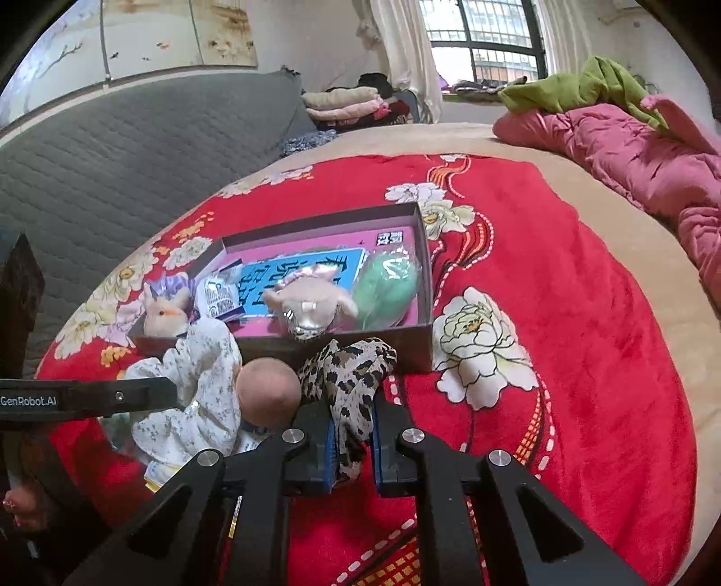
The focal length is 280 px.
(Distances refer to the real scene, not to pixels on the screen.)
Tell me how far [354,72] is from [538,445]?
2953 millimetres

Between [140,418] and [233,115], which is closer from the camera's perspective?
[140,418]

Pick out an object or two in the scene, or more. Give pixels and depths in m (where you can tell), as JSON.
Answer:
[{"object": "leopard-print scrunchie", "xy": [352, 374], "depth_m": 0.101}, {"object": "red floral blanket", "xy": [563, 360], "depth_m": 0.151}, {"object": "grey padded headboard", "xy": [112, 171]}, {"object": "peach ball", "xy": [267, 387], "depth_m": 0.118}, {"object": "shallow brown box", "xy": [418, 328], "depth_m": 0.152}]

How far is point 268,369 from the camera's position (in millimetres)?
125

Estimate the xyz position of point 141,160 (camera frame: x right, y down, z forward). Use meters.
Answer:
(-0.652, -0.452, 0.565)

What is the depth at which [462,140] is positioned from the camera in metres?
0.818

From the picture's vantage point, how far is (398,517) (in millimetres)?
108

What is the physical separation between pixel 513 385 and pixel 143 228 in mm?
885

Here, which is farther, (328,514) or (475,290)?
(475,290)

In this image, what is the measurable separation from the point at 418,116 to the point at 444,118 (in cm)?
29.3

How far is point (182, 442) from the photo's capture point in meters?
0.118

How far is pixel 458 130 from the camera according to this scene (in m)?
1.042

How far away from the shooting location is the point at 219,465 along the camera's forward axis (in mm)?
60

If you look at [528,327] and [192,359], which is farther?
[528,327]

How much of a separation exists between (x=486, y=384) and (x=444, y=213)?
0.276 meters

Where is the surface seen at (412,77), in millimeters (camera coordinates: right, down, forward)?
(515, -2081, 1813)

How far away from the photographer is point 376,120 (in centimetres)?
153.1

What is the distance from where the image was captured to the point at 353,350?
0.113 meters
